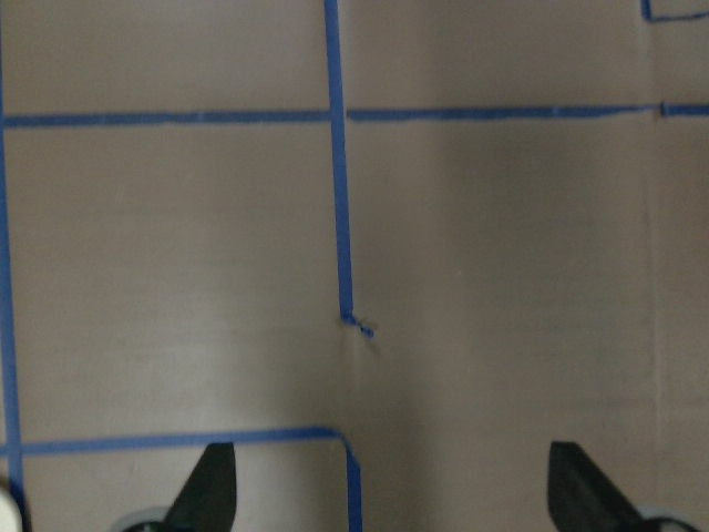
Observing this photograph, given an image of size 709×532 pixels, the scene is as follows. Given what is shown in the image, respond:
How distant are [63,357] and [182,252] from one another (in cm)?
11.1

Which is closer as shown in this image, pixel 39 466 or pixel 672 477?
pixel 39 466

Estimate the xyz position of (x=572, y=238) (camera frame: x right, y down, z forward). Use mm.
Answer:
(162, -22, 389)

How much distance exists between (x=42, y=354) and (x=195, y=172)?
0.548 ft

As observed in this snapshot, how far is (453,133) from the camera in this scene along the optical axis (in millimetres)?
381

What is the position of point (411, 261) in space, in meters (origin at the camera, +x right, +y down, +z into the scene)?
(0.040, -0.005, 0.379)

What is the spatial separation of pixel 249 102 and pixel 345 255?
0.425ft

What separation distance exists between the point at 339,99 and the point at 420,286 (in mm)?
149

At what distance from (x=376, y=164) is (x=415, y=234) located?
5.9cm

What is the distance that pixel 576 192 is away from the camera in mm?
389

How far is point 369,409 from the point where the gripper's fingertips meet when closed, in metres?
0.22

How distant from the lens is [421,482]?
382 mm

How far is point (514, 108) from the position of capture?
1.265ft

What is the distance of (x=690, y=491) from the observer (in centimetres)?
39.9

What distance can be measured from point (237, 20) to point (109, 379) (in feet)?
0.89

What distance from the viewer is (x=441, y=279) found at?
1.251ft

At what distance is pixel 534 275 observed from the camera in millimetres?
387

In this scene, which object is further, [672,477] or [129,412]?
[672,477]

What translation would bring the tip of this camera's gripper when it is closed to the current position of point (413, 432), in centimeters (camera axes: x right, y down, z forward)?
(2.9, 6.5, 22.1)

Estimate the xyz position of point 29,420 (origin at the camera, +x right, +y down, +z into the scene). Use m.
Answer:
(-0.231, 0.107, 0.361)

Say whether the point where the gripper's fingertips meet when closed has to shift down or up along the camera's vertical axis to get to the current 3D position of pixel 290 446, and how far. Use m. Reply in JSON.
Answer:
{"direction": "down", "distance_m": 0.072}

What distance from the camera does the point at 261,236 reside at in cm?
37.1

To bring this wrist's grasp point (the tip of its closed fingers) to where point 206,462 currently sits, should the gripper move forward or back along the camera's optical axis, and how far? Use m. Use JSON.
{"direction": "back", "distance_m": 0.030}

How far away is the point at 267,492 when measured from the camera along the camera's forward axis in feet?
1.23

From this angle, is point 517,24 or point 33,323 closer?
point 33,323
